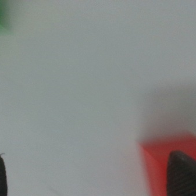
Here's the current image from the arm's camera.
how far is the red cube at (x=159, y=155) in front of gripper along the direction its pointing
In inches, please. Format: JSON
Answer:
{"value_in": 3.5}
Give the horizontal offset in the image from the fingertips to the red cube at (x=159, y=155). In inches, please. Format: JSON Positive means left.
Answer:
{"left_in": -2.5}
